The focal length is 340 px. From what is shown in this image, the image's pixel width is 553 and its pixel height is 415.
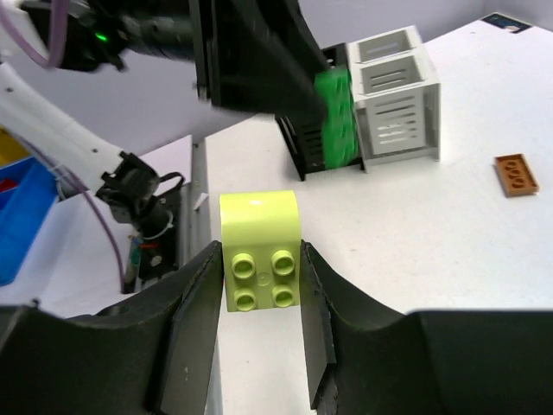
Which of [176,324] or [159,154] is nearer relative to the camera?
[176,324]

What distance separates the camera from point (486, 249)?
388 mm

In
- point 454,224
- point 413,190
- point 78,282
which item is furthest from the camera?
point 78,282

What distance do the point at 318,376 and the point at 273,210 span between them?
0.067 meters

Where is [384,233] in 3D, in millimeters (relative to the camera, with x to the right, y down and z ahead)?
(143, 28, 451)

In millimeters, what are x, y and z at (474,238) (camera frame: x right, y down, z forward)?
(238, 31, 403)

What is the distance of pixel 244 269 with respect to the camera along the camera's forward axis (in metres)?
0.136

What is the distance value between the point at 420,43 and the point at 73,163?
52.6 centimetres

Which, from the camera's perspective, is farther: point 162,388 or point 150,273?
point 150,273

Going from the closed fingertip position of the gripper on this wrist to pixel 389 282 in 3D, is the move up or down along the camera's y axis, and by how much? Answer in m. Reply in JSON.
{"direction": "down", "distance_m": 0.067}

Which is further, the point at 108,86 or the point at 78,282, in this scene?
the point at 108,86

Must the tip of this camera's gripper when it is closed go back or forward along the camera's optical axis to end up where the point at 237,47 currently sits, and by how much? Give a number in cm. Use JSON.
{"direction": "forward", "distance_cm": 8.2}

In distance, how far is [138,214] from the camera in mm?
536

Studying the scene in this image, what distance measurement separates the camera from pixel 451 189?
460 millimetres

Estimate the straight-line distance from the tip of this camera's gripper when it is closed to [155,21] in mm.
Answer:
221

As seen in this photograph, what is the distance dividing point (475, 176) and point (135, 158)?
0.494 metres

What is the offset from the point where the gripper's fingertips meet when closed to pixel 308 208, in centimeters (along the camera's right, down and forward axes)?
(5.6, -2.2, 38.0)

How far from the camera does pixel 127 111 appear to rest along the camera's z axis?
2.505ft

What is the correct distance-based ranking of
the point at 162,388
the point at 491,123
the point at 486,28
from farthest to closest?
the point at 486,28 > the point at 491,123 > the point at 162,388

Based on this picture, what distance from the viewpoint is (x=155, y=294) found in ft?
0.288

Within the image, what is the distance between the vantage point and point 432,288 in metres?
0.381

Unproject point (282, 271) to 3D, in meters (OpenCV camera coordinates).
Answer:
(0.002, 0.024, 0.136)

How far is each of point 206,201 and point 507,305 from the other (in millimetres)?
485

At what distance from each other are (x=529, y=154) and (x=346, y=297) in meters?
0.501

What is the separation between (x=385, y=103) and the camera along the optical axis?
17.73 inches

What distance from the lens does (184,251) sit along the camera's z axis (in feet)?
1.852

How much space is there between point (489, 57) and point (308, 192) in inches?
17.23
